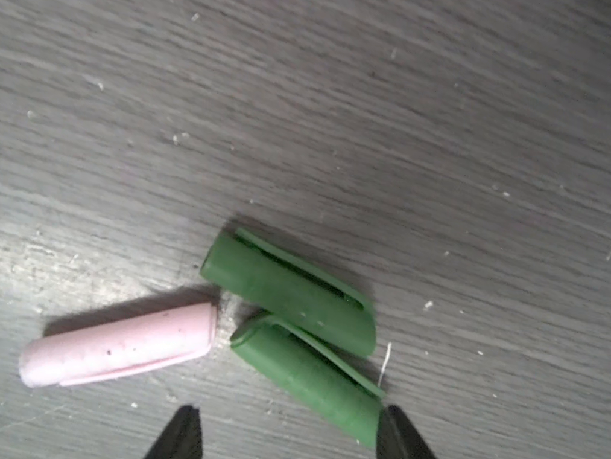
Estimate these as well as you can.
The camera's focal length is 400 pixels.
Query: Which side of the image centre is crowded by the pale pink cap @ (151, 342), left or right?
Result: left
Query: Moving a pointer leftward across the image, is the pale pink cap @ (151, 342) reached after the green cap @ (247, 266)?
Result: yes
